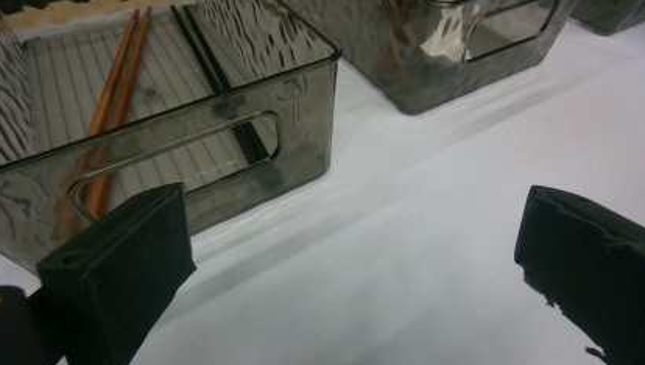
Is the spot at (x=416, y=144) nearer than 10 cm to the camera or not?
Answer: No.
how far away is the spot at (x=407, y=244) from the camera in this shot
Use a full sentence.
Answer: The camera is separated from the spot at (x=407, y=244) by 17.5 cm.
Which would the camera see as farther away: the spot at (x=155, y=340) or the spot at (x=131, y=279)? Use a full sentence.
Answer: Comparing how far the spot at (x=155, y=340) and the spot at (x=131, y=279) are from the camera, the farther is the spot at (x=155, y=340).
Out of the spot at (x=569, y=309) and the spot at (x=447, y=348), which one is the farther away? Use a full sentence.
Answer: Between the spot at (x=569, y=309) and the spot at (x=447, y=348), the greater distance from the camera belongs to the spot at (x=447, y=348).
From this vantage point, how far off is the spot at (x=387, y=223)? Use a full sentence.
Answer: The spot at (x=387, y=223) lies at roughly 18.2 cm from the camera.
